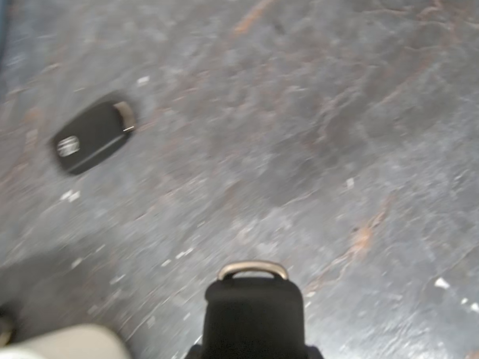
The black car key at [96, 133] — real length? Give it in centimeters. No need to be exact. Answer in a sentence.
That's around 7 centimetres.

